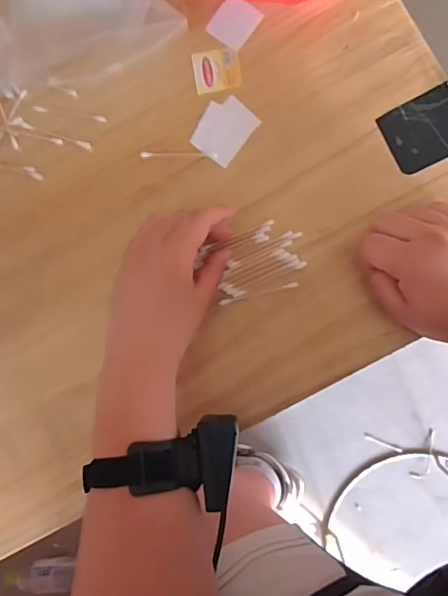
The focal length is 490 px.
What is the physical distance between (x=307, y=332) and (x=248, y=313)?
0.187ft

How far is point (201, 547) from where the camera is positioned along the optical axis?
0.360 meters

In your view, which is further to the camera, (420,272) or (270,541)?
(270,541)

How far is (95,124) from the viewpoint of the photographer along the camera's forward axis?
0.473 meters

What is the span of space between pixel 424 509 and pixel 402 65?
30.20 inches

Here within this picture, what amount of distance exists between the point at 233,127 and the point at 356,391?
2.040 ft

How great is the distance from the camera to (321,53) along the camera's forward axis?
450mm

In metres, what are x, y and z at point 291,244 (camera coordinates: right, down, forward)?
(0.062, -0.045, 0.438)

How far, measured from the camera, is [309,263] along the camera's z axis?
0.436 metres

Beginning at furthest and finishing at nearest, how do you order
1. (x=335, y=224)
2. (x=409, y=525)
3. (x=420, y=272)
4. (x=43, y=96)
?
(x=409, y=525) → (x=43, y=96) → (x=335, y=224) → (x=420, y=272)

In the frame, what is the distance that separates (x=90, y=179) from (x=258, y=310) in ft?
0.666

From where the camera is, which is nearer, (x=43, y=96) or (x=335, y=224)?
(x=335, y=224)

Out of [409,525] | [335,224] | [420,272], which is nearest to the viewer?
[420,272]

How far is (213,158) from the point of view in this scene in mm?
455

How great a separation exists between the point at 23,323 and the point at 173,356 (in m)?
0.175

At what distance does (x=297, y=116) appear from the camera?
0.448 m

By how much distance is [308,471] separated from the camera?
2.991 feet

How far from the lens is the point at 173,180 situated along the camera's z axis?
0.460 metres

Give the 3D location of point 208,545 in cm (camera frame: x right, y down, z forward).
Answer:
(-1.2, 19.3, 36.5)

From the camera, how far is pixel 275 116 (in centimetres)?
45.2

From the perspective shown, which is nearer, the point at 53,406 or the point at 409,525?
the point at 53,406

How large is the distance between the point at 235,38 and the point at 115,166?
161mm

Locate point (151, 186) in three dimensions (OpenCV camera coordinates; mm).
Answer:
(-67, -100, 463)
